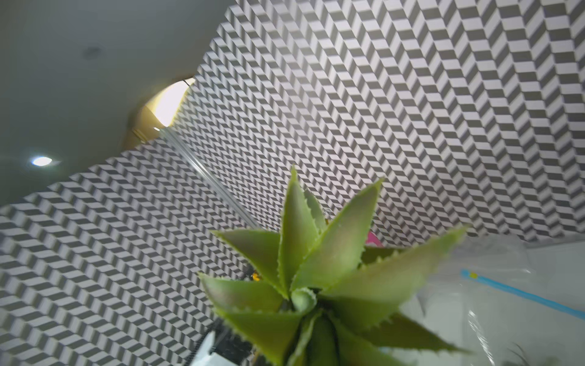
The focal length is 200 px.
Which is closer to the camera if you compare pixel (252, 169) and pixel (498, 66)? pixel (498, 66)
Which object has the greater depth, pixel (489, 42) or pixel (163, 150)? pixel (163, 150)
How distant is pixel (498, 66) from pixel (205, 304), in cm? Round it. Don't use digits. one hundred eight centimetres
What's the depth of pixel (348, 181) in this frame, in cm? Round it. Don't use digits. sixty-six centimetres
Estimate depth: pixel (205, 304). In cm, please. Round it. Don't use digits. eighty centimetres
What's the depth of pixel (162, 188) in this frame, in cm? Round it. Don't use digits. eighty-one centimetres
